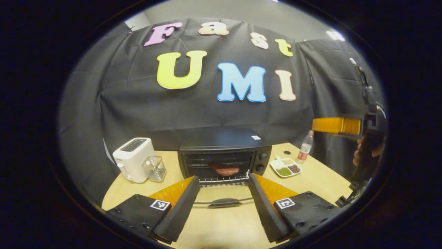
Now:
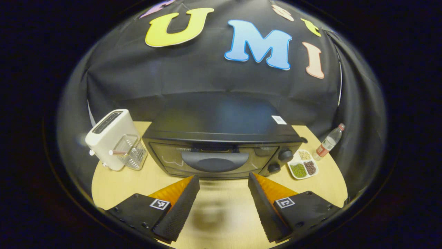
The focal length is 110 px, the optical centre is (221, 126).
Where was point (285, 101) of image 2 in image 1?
[268, 126]
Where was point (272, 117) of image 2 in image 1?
[252, 136]
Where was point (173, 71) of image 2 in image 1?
[181, 110]
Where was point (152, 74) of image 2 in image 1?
[164, 112]
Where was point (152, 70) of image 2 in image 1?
[164, 108]
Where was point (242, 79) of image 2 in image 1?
[232, 114]
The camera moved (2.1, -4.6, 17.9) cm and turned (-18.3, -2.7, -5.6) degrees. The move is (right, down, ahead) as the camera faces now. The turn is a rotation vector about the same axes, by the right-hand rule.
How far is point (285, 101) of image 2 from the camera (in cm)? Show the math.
Same point in image 1: (268, 126)
Lens distortion: too large to triangulate
Depth ≈ 57.0 cm
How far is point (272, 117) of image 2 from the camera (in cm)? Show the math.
Same point in image 1: (252, 136)
Lens distortion: too large to triangulate
Depth ≈ 25.3 cm
